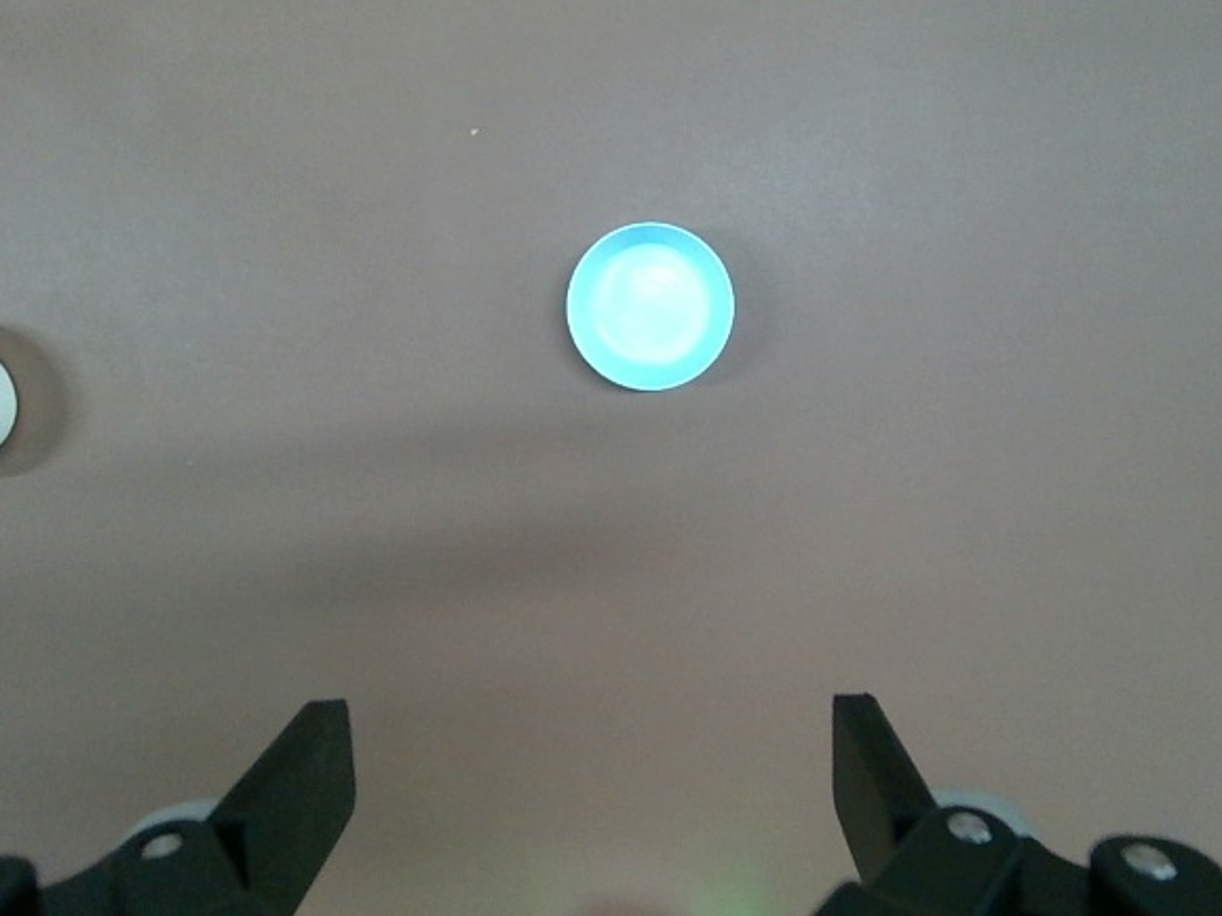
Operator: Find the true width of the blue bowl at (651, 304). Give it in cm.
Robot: 12
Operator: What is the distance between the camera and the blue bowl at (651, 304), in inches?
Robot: 24
